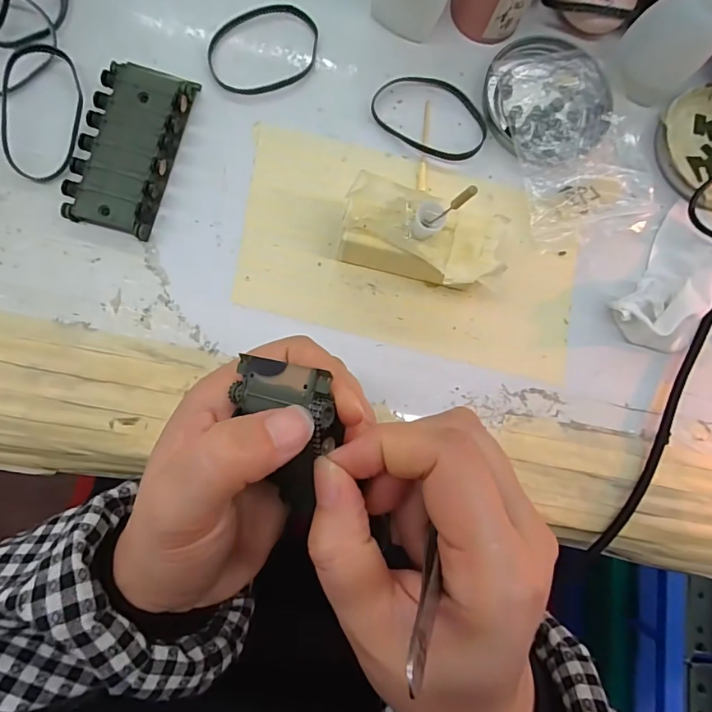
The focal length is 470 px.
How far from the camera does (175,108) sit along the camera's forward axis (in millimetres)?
249

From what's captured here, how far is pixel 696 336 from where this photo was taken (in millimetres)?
275

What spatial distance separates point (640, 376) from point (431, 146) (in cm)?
18.4

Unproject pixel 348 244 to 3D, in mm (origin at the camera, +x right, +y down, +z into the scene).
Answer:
(-4, -56, 236)

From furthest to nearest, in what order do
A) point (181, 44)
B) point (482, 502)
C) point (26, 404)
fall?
1. point (181, 44)
2. point (26, 404)
3. point (482, 502)

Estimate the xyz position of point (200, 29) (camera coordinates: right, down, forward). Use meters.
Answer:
(-0.091, -0.190, 0.271)

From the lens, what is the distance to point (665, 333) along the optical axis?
25.3 cm

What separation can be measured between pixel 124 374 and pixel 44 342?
42 millimetres

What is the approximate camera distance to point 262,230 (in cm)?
25.9

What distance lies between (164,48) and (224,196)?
93 millimetres

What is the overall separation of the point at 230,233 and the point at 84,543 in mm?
166

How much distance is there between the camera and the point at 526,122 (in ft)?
0.92

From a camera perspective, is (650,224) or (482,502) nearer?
(482,502)

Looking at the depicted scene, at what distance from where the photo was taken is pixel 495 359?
0.27m

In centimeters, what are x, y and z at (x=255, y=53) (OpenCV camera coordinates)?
(-5.9, -17.8, 27.4)

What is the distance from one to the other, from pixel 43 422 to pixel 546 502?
0.870 feet

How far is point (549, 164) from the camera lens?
0.27 meters

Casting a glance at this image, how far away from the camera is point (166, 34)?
266 millimetres

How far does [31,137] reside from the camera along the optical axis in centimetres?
24.6

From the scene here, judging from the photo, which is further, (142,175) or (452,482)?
(142,175)

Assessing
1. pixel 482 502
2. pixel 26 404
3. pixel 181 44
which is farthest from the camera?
pixel 181 44

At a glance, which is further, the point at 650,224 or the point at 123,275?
the point at 650,224

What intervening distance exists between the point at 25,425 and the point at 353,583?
185 mm
